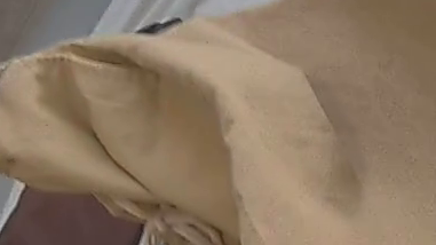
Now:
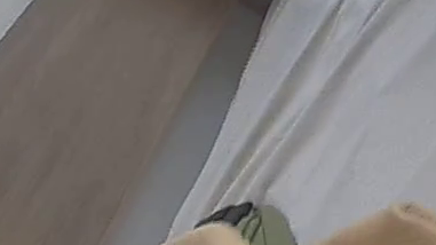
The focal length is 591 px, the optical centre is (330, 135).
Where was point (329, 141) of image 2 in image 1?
out of view
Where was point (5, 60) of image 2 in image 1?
out of view
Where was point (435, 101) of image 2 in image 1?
out of view
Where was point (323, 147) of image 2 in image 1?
out of view
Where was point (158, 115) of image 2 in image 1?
out of view
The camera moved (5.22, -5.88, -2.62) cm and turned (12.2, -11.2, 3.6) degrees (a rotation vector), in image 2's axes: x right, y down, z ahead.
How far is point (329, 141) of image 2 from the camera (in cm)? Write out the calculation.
Same point in image 1: out of view, so can't triangulate
Estimated depth: about 65.5 cm
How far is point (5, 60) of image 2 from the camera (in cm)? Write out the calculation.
Same point in image 1: out of view, so can't triangulate
Estimated depth: about 110.6 cm
